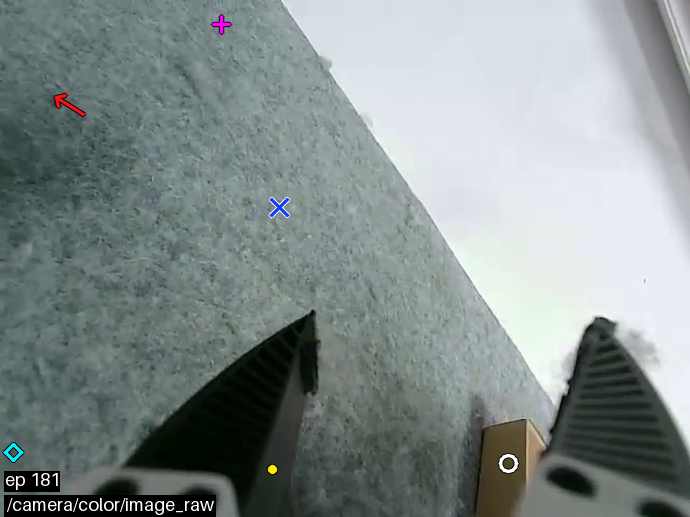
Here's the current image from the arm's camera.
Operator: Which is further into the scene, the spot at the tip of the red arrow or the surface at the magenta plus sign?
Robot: The surface at the magenta plus sign.
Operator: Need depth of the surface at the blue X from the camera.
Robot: 310 millimetres.
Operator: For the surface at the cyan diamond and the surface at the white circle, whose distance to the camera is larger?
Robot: The surface at the white circle.
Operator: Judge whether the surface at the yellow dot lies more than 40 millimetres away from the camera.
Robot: Yes.
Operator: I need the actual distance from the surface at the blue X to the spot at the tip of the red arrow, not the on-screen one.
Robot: 134 millimetres.
